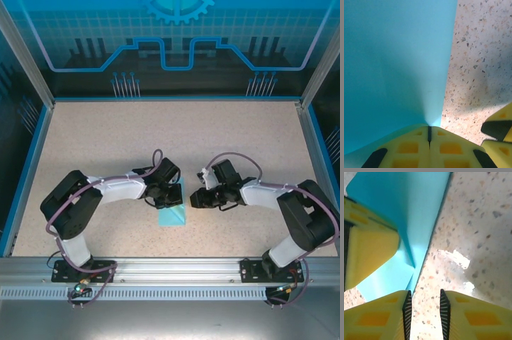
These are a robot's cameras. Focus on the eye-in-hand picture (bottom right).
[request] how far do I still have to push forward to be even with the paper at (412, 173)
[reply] 6 cm in the pointing direction.
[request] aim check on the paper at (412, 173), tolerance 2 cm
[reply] no
